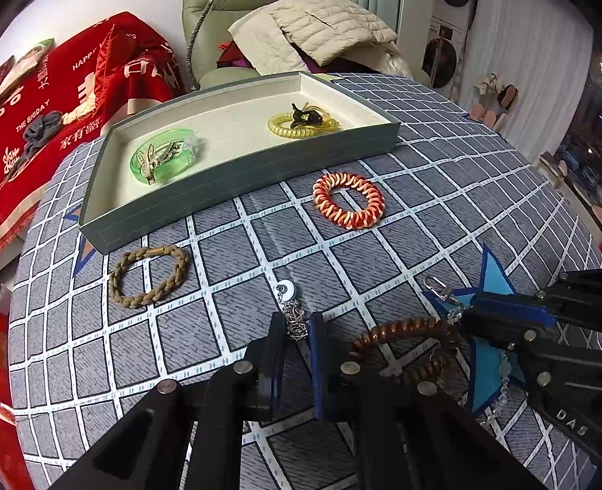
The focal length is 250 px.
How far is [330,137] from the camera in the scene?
0.181 metres

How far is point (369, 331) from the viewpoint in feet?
0.378

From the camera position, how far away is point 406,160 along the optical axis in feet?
0.735

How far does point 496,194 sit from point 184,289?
302mm

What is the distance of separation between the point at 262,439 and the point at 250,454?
0.034 feet

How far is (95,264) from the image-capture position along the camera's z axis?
14.5cm

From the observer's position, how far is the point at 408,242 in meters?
0.161

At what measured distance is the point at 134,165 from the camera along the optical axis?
0.190 m

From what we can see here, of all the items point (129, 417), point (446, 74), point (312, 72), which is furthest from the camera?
point (446, 74)

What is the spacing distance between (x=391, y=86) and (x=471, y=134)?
0.197 meters

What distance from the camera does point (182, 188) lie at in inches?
5.99

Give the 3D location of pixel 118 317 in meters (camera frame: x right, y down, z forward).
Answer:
(-0.118, 0.045, 0.122)

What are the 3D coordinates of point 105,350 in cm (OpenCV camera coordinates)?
(-12.2, 6.4, 10.8)

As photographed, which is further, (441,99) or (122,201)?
(441,99)

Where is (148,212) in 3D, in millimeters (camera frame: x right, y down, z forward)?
(-107, -24, 150)

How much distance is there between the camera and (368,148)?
211 mm

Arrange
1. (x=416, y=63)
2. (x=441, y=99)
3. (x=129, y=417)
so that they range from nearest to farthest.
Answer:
1. (x=129, y=417)
2. (x=441, y=99)
3. (x=416, y=63)

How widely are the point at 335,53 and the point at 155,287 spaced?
65.9 cm

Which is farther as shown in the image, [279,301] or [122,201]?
[122,201]

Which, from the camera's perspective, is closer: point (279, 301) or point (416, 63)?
point (279, 301)

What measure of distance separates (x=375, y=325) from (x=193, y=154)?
210mm

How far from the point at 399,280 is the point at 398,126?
0.152 meters

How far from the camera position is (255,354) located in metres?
0.086
